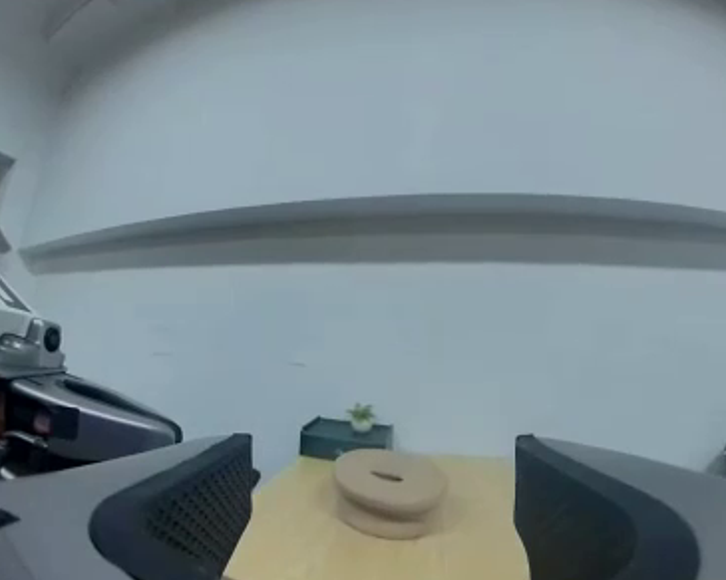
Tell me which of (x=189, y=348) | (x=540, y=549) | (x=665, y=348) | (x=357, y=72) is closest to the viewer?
(x=540, y=549)

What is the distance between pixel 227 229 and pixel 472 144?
0.940m

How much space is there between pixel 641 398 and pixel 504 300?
1.840ft

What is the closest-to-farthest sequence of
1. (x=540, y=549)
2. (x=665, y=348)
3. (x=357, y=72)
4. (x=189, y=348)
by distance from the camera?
(x=540, y=549) → (x=665, y=348) → (x=357, y=72) → (x=189, y=348)

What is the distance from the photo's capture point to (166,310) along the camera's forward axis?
1.146m

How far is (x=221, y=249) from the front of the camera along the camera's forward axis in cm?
112.6

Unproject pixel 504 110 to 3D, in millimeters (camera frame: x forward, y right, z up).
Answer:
(795, 433, 565)

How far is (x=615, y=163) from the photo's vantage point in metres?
0.684

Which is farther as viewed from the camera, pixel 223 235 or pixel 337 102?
pixel 223 235

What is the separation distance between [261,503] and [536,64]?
1.475 meters

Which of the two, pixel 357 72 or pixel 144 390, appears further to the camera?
pixel 144 390

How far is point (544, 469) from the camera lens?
6.5 cm

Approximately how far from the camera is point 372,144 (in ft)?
2.859

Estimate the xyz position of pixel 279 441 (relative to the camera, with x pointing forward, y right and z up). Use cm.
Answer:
(94.2, -28.6, -51.1)

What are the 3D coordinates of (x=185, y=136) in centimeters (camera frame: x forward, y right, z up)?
(108.0, -73.9, 63.2)

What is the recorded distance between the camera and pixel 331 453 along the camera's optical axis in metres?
0.767

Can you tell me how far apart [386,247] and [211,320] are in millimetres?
706

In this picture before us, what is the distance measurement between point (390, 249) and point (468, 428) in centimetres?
61.0

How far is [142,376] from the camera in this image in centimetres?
112.8

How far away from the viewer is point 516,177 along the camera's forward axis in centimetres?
75.1

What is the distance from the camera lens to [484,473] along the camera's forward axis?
0.687 meters

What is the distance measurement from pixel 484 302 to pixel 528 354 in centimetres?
20.6

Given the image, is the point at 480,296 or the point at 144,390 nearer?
the point at 480,296
